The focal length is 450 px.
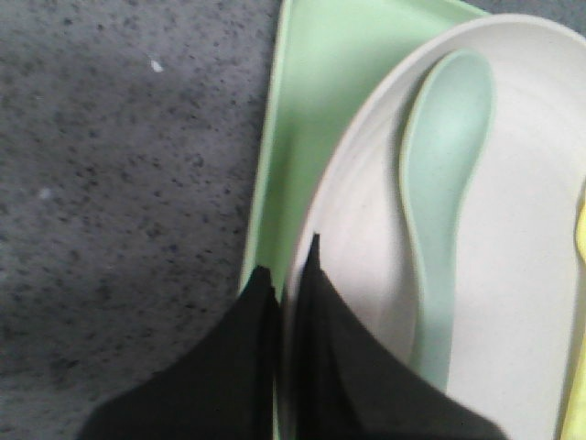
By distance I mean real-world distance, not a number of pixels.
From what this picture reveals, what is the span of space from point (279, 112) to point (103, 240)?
0.080 m

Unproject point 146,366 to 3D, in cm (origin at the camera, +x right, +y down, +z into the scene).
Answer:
(-5.0, 5.6, 15.3)

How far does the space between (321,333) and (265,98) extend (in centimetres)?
11.9

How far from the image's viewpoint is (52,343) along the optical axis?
14.2 cm

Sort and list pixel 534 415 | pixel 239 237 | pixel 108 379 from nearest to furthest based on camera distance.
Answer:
pixel 108 379 < pixel 239 237 < pixel 534 415

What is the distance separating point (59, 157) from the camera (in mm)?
149

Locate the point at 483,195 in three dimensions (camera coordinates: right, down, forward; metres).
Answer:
(0.079, -0.002, 0.187)

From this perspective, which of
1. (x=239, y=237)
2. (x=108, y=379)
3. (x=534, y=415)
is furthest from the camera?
(x=534, y=415)

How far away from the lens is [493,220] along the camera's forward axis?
0.621 ft

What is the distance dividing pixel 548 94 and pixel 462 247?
2.94 inches

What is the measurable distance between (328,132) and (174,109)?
0.064m

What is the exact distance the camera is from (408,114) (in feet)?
0.535

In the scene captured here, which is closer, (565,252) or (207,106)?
(207,106)

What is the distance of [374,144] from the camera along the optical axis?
157 mm

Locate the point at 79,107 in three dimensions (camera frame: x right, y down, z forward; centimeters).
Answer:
(-7.3, -3.1, 15.3)

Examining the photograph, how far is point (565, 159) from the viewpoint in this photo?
20.3cm

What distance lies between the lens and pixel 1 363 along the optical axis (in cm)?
13.6

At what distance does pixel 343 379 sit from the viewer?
7.0 cm

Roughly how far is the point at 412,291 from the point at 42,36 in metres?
0.156

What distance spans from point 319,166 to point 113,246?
85 millimetres

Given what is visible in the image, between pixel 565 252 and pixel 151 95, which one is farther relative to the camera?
pixel 565 252

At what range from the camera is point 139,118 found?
0.161m

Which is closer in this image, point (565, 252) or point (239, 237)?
point (239, 237)
